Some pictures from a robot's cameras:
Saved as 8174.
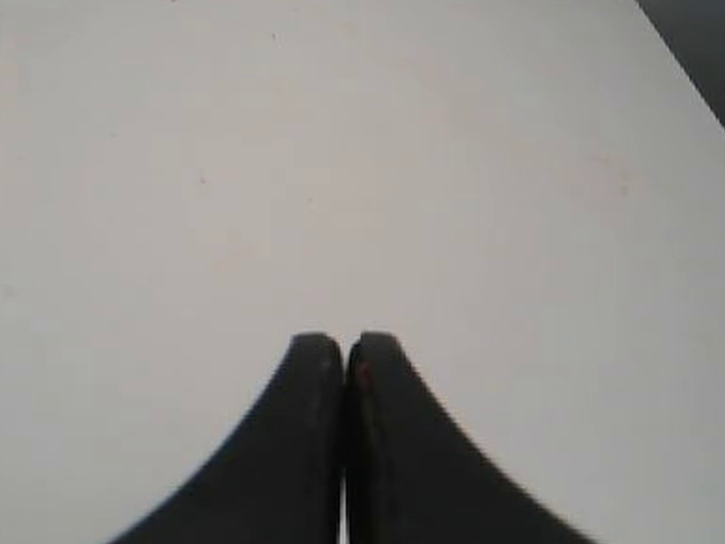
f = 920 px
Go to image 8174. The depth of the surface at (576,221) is 47.0 cm.
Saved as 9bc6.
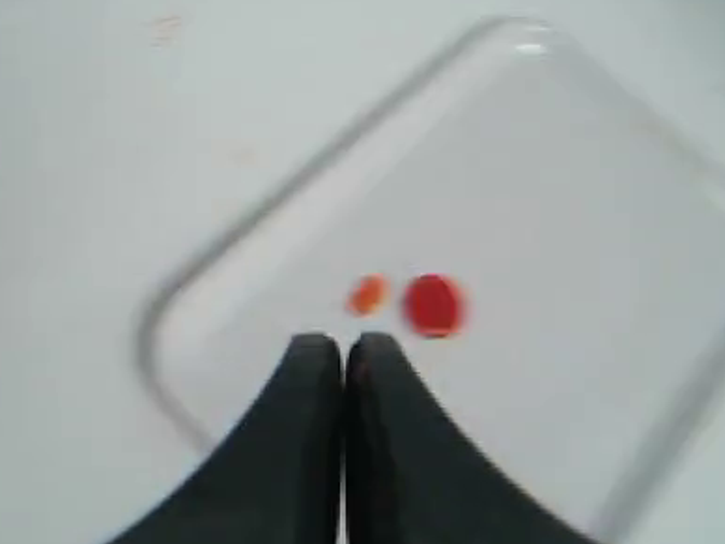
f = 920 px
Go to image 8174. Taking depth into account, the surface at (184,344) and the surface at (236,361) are 2.3 cm apart.
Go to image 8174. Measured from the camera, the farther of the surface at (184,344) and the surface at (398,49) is the surface at (398,49).
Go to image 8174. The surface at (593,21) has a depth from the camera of 66.7 cm.
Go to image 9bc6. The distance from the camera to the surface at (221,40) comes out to 41.5 cm.
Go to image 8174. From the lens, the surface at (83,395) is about 34.5 cm away.
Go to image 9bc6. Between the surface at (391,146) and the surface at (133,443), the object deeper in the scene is the surface at (391,146).
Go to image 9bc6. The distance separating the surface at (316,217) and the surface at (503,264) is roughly 8.7 cm.
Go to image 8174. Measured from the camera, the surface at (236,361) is 36.8 cm away.
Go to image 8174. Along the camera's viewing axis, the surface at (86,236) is 41.2 cm out.
